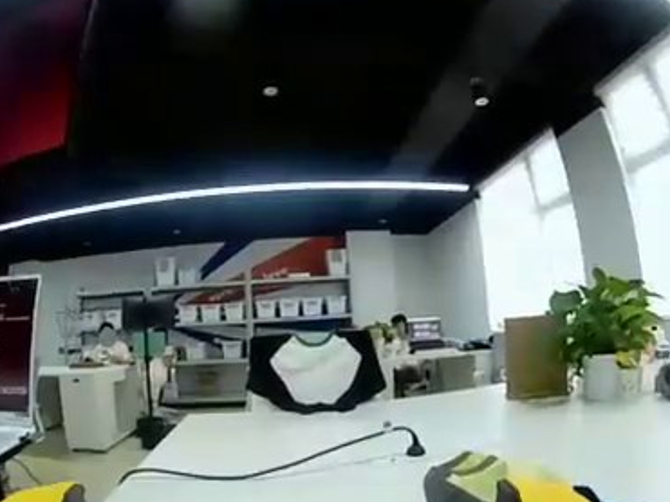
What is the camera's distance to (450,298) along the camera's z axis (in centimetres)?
530.0

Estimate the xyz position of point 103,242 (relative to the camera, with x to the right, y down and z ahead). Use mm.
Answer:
(-3514, -253, 5081)

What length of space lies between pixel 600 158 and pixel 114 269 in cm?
614.8

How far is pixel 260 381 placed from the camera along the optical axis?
118.9cm

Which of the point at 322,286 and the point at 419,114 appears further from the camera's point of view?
the point at 322,286

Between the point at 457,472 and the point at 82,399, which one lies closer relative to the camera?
the point at 457,472

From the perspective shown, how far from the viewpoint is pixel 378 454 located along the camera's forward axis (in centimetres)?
65.4

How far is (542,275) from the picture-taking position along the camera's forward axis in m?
3.357

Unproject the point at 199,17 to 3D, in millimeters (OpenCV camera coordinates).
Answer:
(-704, -1372, 1772)

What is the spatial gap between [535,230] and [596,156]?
3.815ft

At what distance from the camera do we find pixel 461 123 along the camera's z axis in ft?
10.446

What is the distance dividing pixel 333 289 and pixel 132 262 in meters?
3.050

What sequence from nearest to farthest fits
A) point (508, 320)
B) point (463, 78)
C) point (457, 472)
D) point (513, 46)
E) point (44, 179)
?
point (457, 472) < point (508, 320) < point (513, 46) < point (463, 78) < point (44, 179)

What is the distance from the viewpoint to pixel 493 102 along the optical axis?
2829 millimetres

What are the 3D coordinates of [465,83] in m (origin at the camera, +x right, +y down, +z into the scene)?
(1.008, -1.311, 2.616)

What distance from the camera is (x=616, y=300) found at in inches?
32.85

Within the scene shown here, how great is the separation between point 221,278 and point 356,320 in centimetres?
202.5

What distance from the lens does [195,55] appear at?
208.0 centimetres

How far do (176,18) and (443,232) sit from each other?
15.397 ft

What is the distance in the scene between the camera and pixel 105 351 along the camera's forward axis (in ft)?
11.858

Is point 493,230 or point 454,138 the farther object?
point 493,230

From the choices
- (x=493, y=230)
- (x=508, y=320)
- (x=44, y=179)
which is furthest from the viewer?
(x=493, y=230)

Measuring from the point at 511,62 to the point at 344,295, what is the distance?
3.855m
